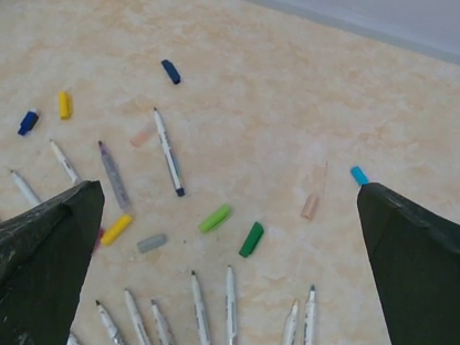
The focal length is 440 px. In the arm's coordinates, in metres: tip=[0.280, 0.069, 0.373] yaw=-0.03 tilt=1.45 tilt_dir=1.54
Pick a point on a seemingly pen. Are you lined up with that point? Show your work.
Seemingly pen: pixel (232, 316)
Spot straight below the gripper: (224, 333)
Gap right in the image ≈ 0.009 m
Gap up in the image ≈ 0.015 m
Image right, in the arm's axes = (cos(yaw), sin(yaw)) = (cos(-0.03), sin(-0.03)) = (1.000, -0.030)
Image up, in the arm's axes = (-sin(yaw), cos(yaw)) = (0.030, 1.000)
Move = gap right × image right + gap up × image up = 0.009 × (1.000, -0.030) + 0.015 × (0.030, 1.000) = (0.009, 0.015) m
Goal = tip + move = (0.280, 0.069) + (0.009, 0.015) = (0.289, 0.084) m
Distance to move = √(0.009² + 0.015²) = 0.017 m
Lined up (within 0.02 m)? 0.017 < 0.02, so yes
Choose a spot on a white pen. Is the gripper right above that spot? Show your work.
White pen: pixel (144, 338)
Spot straight below the gripper: (224, 333)
Gap right in the image ≈ -0.082 m
Gap up in the image ≈ -0.006 m
Image right, in the arm's axes = (cos(yaw), sin(yaw)) = (cos(-0.03), sin(-0.03)) = (1.000, -0.030)
Image up, in the arm's axes = (-sin(yaw), cos(yaw)) = (0.030, 1.000)
Move = gap right × image right + gap up × image up = -0.082 × (1.000, -0.030) + (-0.006) × (0.030, 1.000) = (-0.082, -0.004) m
Goal = tip + move = (0.280, 0.069) + (-0.082, -0.004) = (0.198, 0.065) m
Distance to move = √((-0.082)² + (-0.004)²) = 0.082 m
Lined up (within 0.02 m)? 0.082 ≥ 0.02, so no
